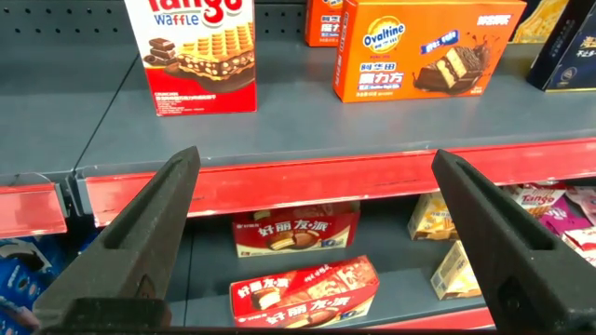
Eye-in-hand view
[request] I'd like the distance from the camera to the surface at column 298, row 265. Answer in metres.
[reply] 0.629 metres
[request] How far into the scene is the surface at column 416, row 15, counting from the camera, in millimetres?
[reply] 278 millimetres
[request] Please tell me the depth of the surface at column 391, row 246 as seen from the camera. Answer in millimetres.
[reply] 673 millimetres
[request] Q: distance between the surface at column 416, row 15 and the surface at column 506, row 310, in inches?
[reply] 10.7 inches
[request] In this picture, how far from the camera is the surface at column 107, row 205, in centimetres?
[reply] 23.7 centimetres
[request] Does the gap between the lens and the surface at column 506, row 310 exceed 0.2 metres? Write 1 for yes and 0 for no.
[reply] 0
